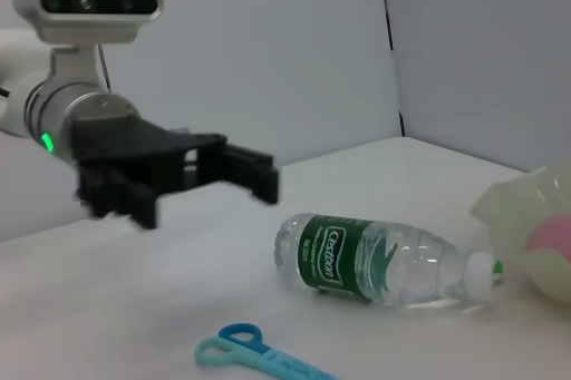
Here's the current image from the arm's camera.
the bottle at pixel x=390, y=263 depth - 19.8 in
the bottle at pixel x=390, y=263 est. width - 2.4 in
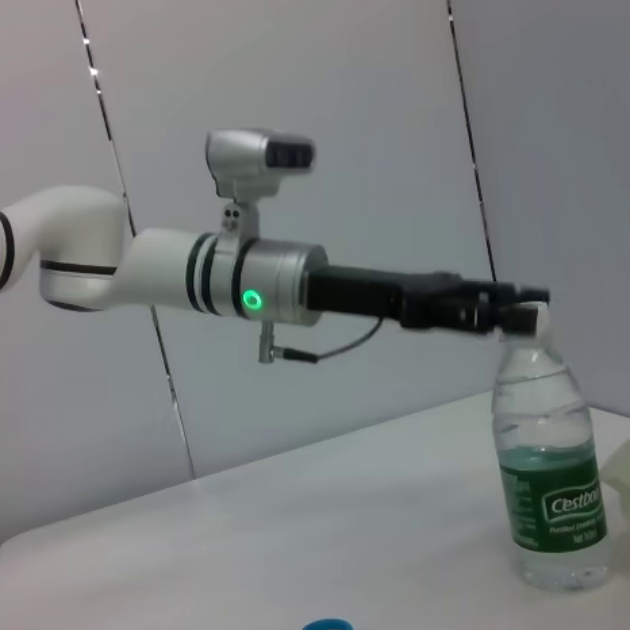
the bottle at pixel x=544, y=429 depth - 19.6 in
